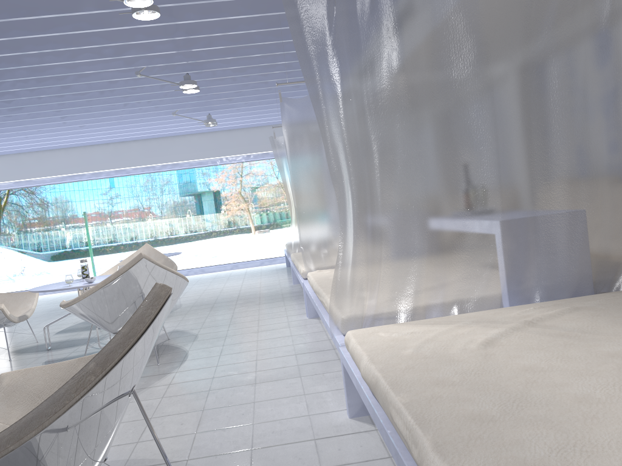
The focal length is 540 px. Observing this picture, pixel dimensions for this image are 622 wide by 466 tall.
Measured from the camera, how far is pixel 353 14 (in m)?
2.32

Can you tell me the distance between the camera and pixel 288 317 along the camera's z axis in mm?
4654

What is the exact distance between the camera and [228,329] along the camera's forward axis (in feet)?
14.7

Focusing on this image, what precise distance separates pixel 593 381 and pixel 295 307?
386 cm

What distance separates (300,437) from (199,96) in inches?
219

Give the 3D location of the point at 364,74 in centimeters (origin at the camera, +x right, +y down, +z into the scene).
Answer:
(23, -69, 233)

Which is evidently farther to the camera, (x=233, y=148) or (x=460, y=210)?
(x=233, y=148)

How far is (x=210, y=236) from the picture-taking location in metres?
11.2

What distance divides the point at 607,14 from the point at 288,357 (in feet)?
8.16

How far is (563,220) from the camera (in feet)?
7.95

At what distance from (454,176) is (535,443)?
1.50 meters

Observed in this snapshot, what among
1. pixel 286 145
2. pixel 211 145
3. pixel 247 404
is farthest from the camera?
pixel 211 145

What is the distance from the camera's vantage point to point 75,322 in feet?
19.2

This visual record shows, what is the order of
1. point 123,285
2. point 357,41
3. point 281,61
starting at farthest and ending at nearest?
point 281,61, point 123,285, point 357,41

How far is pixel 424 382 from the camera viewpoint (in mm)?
1471

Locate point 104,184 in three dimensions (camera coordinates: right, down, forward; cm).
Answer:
(-419, -98, 1096)

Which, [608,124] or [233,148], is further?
[233,148]

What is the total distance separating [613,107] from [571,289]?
2.79 feet

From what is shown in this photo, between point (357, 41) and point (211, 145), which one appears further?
point (211, 145)

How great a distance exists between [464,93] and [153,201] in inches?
375

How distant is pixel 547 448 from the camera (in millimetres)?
1020

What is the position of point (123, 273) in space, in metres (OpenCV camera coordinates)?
(-1.24, 0.27, 3.56)

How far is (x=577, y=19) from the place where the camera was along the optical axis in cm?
238
